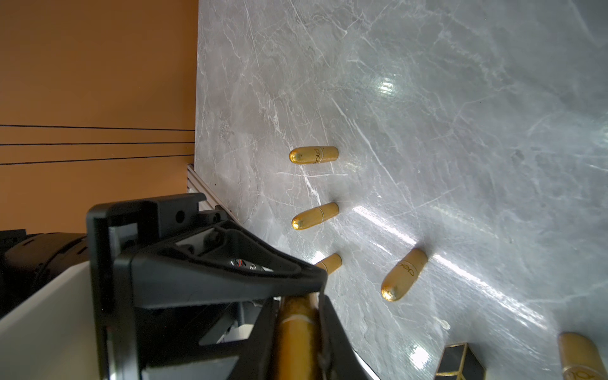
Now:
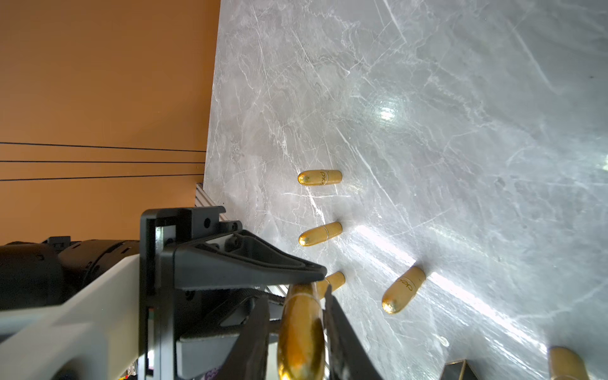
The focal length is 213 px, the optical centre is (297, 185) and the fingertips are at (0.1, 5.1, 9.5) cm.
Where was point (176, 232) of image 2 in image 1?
[138, 231]
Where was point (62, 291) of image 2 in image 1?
[3, 299]
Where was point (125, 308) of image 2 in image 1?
[78, 327]
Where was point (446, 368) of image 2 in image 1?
[446, 351]
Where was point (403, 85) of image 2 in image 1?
[408, 44]
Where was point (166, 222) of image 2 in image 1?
[125, 219]
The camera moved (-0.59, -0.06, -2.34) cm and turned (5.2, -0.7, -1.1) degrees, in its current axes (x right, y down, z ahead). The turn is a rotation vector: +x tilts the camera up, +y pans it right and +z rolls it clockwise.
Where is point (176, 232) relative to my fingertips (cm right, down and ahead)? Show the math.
In image 1: (138, 231)
Lens distortion: small
Corrected for the turn = (138, 231) rotated by (-5.2, 0.7, 1.1) degrees = (137, 248)
Disparity in x = 137 - 176 = -39 px
Pixels from centre = 137 - 297 = -160 px
Depth = (focal length * move right - pixels from centre * move ahead) / disparity = (213 * (-0.59) - (-160) * (-2.34)) / (-39) = (-125.67 - 374.4) / (-39) = -500.07 / (-39) = 12.8 cm
Right of the camera ~ -7.2 cm
Down from the camera ~ 2.6 cm
Offset = (right, down, depth) - fingertips = (-7.2, 2.6, 12.8) - (0.1, 5.1, 9.5) = (-7.3, -2.5, 3.3) cm
Between the fingers? no
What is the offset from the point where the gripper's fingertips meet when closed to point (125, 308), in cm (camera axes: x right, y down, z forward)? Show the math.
In image 1: (78, 327)
Lens distortion: small
Corrected for the turn = (78, 327) rotated by (-5.2, 0.7, 1.1) degrees = (66, 350)
Disparity in x = 66 - 125 = -59 px
Pixels from centre = 66 - 297 = -231 px
Depth = (focal length * move right - pixels from centre * move ahead) / disparity = (213 * (-0.59) - (-231) * (-2.34)) / (-59) = (-125.67 - 540.54) / (-59) = -666.21 / (-59) = 11.3 cm
Right of the camera ~ -9.1 cm
Down from the camera ~ 6.1 cm
Offset = (right, down, depth) - fingertips = (-9.1, 6.1, 11.3) - (0.1, 5.1, 9.5) = (-9.2, 1.0, 1.8) cm
Between the fingers? no
